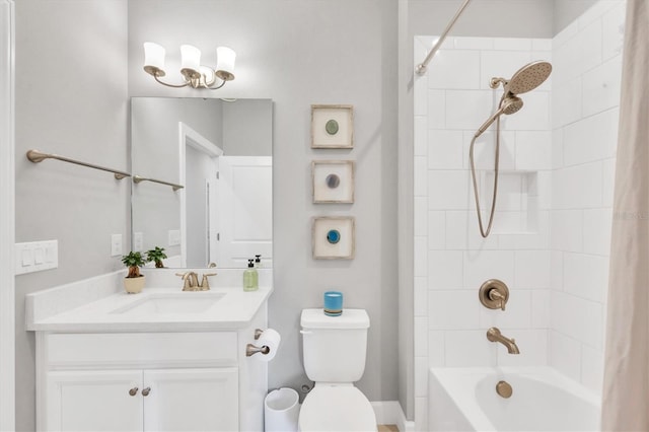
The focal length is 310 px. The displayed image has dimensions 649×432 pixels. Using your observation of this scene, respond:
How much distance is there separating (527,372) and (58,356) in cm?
208

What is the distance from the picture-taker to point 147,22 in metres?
1.77

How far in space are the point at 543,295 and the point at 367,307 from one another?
3.01 feet

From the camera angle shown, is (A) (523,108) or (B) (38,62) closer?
(B) (38,62)

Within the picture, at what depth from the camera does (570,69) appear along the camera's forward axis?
4.91 ft

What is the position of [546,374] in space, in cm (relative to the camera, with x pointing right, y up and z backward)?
(111, -80, -156)

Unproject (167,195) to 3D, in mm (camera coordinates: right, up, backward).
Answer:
(-894, 119, -1772)

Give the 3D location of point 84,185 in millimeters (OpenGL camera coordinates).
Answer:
(-1101, 142, -1426)

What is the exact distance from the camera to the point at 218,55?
166 centimetres

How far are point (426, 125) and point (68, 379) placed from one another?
6.17 ft

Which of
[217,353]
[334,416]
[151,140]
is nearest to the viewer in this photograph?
[217,353]

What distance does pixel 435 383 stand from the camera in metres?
1.52

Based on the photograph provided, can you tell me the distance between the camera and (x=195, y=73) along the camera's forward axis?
1.69 metres

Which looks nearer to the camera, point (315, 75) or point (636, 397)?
point (636, 397)

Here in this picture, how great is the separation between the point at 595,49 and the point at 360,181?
47.1 inches

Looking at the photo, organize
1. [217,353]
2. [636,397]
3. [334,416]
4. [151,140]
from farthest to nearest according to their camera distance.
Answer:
[151,140] → [334,416] → [217,353] → [636,397]

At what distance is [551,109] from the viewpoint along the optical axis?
162cm

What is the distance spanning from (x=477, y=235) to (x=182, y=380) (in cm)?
150

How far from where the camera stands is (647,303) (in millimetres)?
480

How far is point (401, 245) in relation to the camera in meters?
1.75

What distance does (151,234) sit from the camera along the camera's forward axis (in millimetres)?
1769

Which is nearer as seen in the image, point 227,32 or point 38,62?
point 38,62

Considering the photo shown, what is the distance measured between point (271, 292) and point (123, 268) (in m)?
0.82
